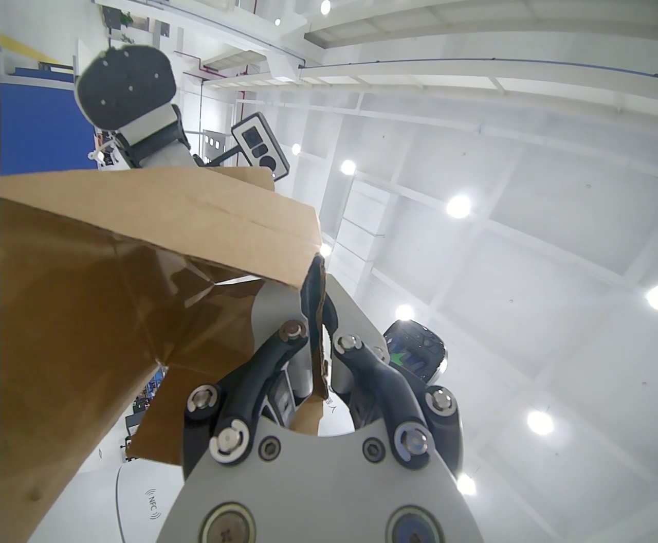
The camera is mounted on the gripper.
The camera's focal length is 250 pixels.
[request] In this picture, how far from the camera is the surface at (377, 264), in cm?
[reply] 910.2 cm.
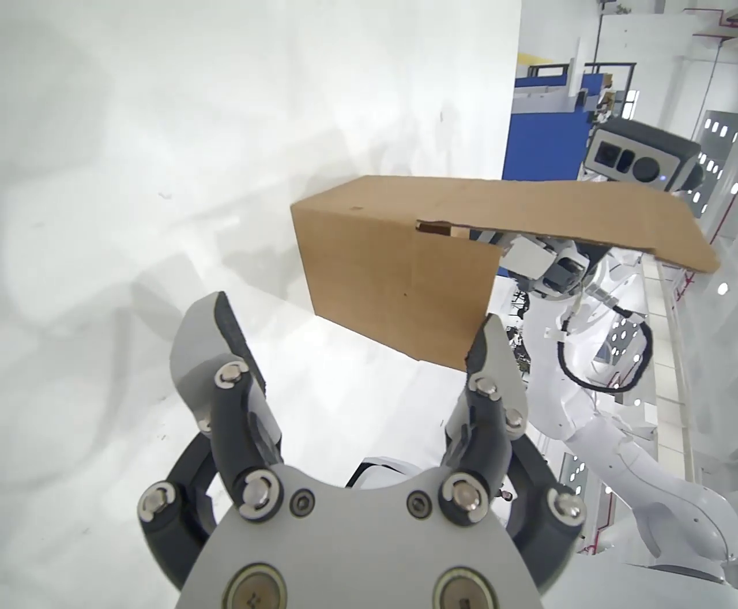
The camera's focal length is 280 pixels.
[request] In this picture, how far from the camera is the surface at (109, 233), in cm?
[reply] 9.8 cm.
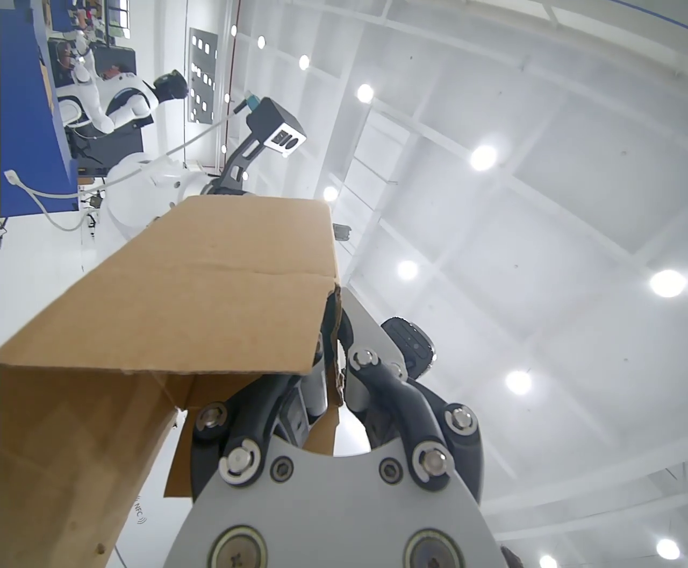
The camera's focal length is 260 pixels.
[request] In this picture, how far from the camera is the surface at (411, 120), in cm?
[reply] 734.8 cm.
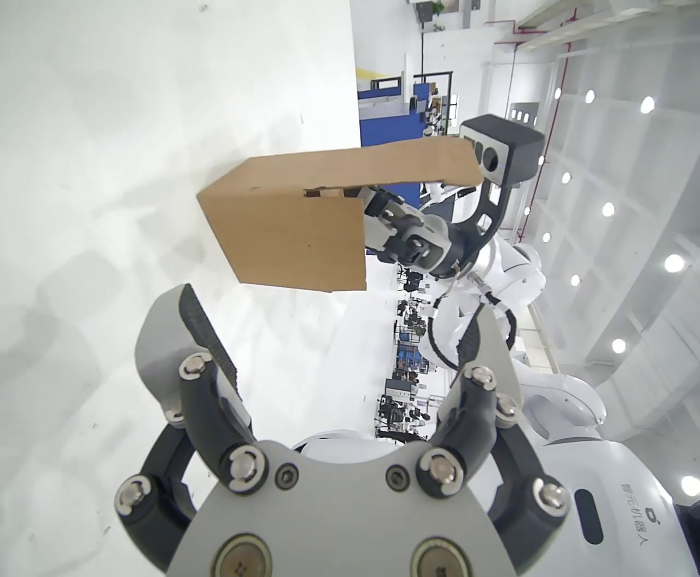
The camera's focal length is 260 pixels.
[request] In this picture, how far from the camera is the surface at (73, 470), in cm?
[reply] 11.5 cm.
